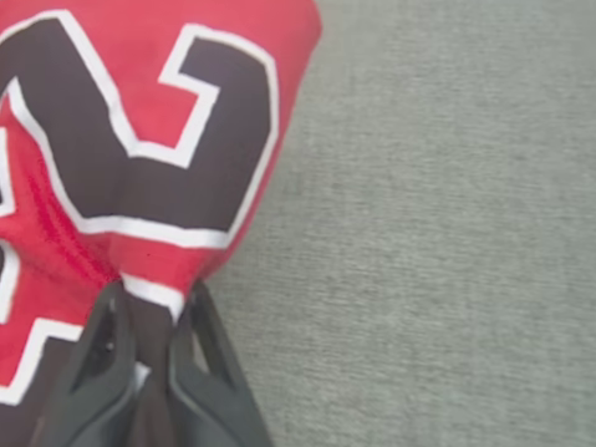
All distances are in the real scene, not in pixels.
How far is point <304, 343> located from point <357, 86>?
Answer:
8.7 centimetres
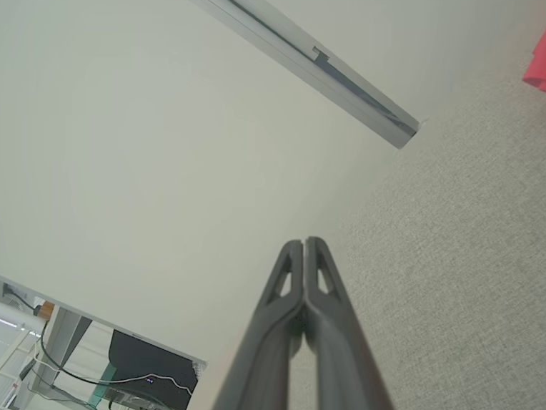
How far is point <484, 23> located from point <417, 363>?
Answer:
63.7 centimetres
